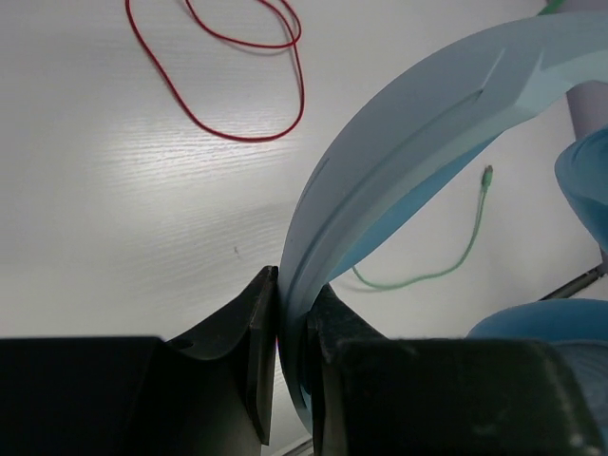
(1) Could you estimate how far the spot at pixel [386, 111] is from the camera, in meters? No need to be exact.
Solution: ~0.10 m.
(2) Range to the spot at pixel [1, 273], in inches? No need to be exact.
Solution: ~10 in.
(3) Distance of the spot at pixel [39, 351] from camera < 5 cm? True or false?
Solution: True.
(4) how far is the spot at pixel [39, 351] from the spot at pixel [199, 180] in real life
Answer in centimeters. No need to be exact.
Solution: ~31 cm.
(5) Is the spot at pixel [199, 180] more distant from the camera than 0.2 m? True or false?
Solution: True.
